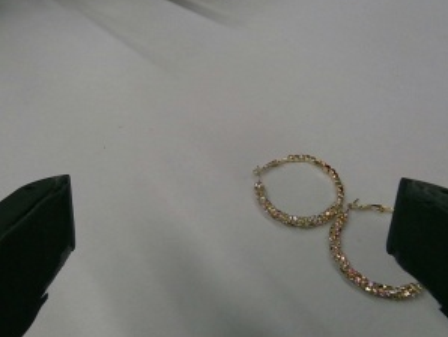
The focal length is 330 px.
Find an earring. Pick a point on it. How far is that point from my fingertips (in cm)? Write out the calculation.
Where the fingertips would meet: at (222, 180), depth ≈ 11.2 cm
Earring: at (301, 221), depth ≈ 15.4 cm
Ahead = object depth − fingertip depth = 15.4 − 11.2 = 4.2 cm
Right of the fingertips ≈ 4.1 cm
Down from the fingertips ≈ 2.2 cm
Total distance = √(ahead² + right² + down²) = √(4.2² + 4.1² + 2.2²) = 6.3 cm
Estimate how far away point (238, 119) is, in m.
0.202
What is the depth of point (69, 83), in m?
0.260
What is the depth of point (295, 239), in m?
0.149
